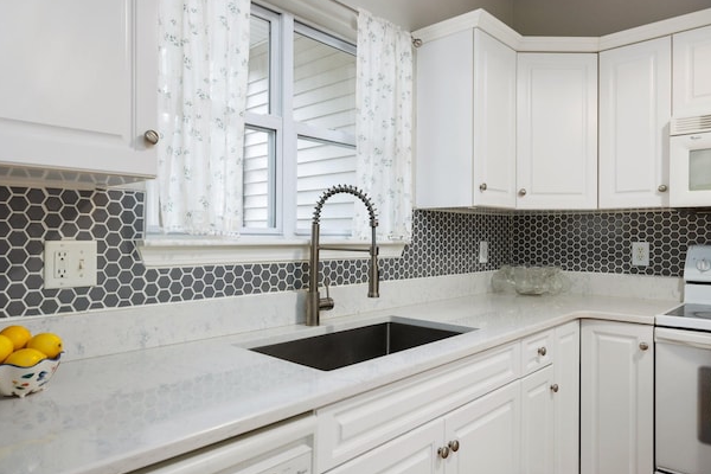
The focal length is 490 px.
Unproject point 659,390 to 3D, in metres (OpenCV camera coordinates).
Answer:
(1.25, 0.63, 2.02)

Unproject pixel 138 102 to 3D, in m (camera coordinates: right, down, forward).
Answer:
(-0.47, -0.29, 1.05)

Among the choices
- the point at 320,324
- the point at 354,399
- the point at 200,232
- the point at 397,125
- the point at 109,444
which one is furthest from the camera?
the point at 397,125

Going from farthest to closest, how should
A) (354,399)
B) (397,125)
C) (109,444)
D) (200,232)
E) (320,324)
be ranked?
(397,125)
(320,324)
(200,232)
(354,399)
(109,444)

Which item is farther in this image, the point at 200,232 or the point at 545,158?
the point at 545,158

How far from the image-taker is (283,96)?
1895 millimetres

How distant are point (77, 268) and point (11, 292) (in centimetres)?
15

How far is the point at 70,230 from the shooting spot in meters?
1.26

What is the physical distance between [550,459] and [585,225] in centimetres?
139

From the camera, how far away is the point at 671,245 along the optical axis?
100 inches

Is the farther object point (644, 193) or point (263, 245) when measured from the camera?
point (644, 193)

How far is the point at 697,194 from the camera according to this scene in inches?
85.7

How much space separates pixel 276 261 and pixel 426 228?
94cm

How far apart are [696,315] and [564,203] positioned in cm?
77

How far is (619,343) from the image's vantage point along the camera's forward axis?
2.11m

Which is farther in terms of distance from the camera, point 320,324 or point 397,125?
point 397,125

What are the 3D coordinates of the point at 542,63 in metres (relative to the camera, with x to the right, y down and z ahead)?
(0.95, -0.89, 2.51)

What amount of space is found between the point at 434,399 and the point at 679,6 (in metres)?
2.51

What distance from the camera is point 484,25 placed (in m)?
2.22

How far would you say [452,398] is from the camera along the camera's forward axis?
4.75ft

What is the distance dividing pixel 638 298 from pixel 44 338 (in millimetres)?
2700

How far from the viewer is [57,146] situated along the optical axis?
0.94 metres

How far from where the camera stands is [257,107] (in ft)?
6.26
